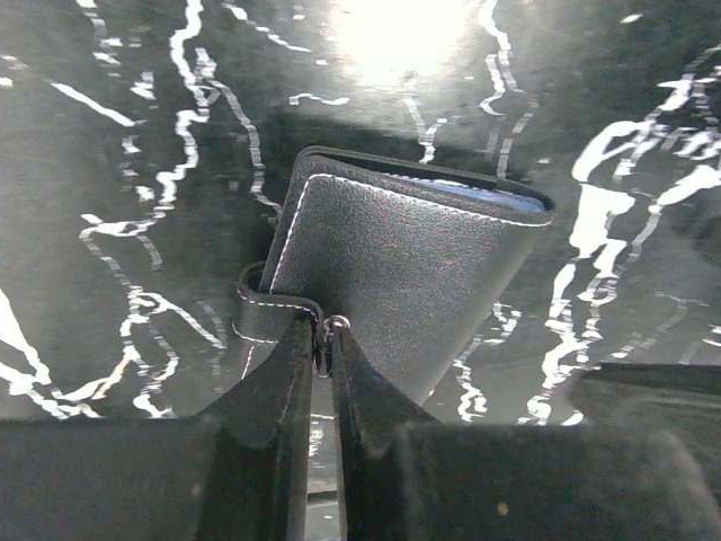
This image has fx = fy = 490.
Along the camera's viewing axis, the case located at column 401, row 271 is 141 millimeters out.
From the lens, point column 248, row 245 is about 145 millimeters away.
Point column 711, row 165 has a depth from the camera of 156 millimeters.
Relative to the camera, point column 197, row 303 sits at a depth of 159 millimeters.
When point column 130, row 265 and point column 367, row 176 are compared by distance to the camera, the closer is point column 367, row 176.
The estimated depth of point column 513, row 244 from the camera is 137 millimeters.
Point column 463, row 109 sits 128 millimeters from the camera.
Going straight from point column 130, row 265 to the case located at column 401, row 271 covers 81 millimeters.
